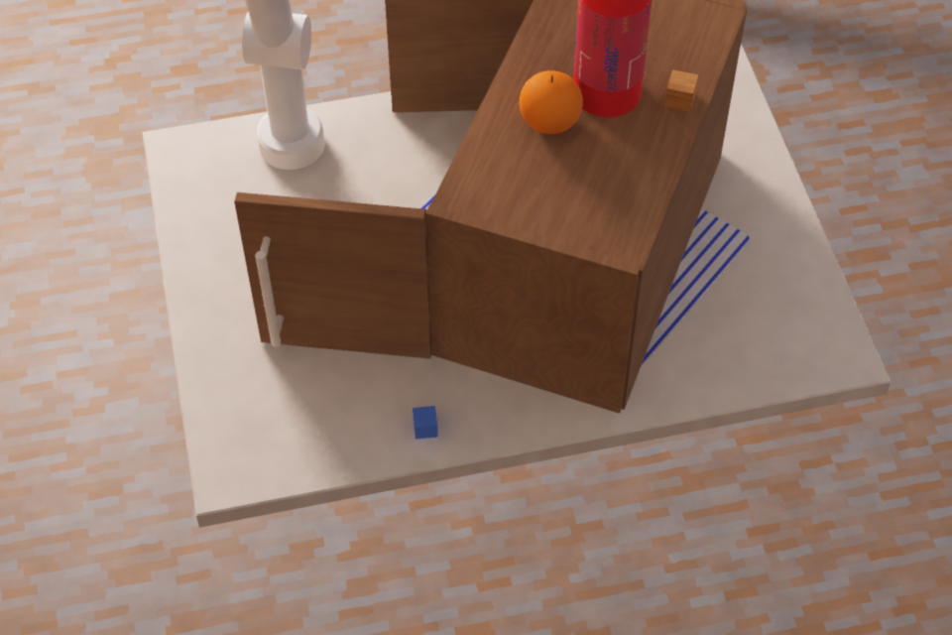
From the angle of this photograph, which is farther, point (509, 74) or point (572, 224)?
point (509, 74)

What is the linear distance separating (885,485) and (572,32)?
1.234 meters

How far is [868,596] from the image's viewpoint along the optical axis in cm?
267.4

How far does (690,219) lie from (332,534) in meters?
1.017

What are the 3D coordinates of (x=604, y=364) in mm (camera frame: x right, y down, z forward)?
(142, 52, 1835)

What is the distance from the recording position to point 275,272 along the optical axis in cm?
184.0

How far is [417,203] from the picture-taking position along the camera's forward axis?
2.084 meters

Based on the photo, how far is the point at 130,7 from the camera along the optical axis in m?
3.470

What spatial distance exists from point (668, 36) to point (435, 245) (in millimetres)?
375

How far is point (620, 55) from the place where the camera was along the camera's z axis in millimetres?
1737

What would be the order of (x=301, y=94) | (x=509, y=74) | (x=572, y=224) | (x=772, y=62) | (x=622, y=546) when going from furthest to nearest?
(x=772, y=62) > (x=622, y=546) > (x=301, y=94) > (x=509, y=74) > (x=572, y=224)

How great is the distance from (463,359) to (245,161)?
42.4cm

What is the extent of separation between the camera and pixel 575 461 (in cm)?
282.3

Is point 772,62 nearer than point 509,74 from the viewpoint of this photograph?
No

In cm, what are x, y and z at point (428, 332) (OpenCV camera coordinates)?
(-5.4, 1.8, 190.0)

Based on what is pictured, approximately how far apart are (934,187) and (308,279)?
172.0 centimetres

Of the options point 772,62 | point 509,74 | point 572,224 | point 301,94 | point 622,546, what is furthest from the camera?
point 772,62

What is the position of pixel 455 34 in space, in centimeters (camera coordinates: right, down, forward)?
(-2.5, -35.2, 205.9)

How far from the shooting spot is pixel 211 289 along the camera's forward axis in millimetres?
2007

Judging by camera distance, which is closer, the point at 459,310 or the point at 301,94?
the point at 459,310

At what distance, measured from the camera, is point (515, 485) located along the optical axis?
9.175 feet

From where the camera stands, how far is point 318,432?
1.888 metres

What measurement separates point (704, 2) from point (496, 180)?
0.362 metres
